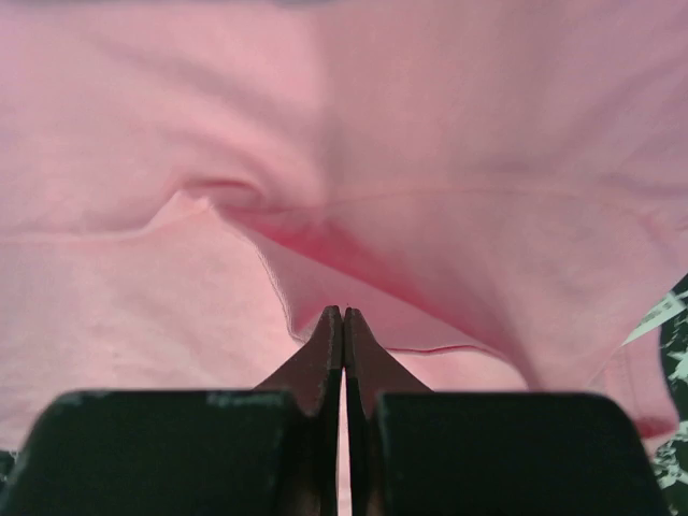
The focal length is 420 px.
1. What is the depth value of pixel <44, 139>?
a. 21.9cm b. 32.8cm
a.
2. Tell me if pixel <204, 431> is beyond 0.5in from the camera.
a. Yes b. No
a.
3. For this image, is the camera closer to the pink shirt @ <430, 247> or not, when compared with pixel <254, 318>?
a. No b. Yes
b.
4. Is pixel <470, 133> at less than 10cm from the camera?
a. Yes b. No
b.
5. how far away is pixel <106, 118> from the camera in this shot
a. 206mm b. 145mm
a.
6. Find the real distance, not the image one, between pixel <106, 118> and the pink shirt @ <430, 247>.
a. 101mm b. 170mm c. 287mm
b.
